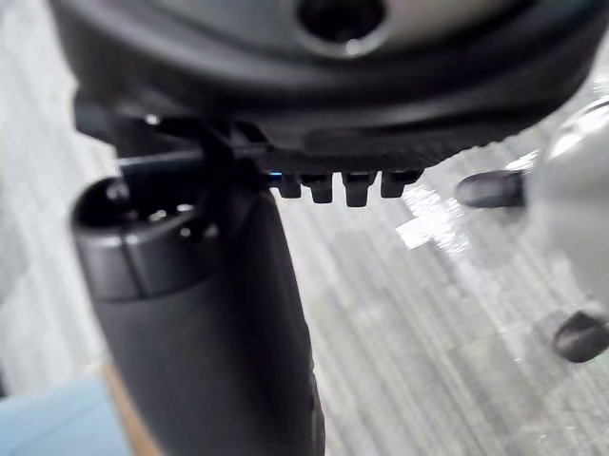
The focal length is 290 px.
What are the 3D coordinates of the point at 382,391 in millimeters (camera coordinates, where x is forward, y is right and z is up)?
(698, 174, -378)

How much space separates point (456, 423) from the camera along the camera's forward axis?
25.00 inches

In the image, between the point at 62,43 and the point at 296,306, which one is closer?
the point at 62,43

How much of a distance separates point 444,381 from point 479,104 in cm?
73.0

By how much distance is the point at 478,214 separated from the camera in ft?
1.87

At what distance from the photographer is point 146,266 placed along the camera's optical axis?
0.143 feet

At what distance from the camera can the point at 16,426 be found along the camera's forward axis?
67.3 cm

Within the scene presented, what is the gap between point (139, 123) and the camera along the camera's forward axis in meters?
0.05

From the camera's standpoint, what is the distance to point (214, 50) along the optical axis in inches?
1.55

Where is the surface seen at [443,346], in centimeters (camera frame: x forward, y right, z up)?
(62.7, 28.9, -24.1)

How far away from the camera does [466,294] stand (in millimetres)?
597

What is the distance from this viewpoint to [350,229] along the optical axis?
0.69 m

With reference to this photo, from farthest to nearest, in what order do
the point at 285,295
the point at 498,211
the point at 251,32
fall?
the point at 498,211 → the point at 285,295 → the point at 251,32

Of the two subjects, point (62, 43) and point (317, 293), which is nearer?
point (62, 43)

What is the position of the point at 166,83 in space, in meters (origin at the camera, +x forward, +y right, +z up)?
(0.042, -0.021, 0.022)

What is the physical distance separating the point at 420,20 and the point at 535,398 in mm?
771

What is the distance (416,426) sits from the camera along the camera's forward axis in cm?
67.3

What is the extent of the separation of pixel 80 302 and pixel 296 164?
148.9 cm

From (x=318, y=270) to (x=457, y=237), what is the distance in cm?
32.5

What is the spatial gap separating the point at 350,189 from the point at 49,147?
4.826ft

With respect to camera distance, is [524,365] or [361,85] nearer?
[361,85]

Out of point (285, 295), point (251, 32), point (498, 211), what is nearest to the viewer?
point (251, 32)

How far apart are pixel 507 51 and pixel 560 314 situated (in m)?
0.68
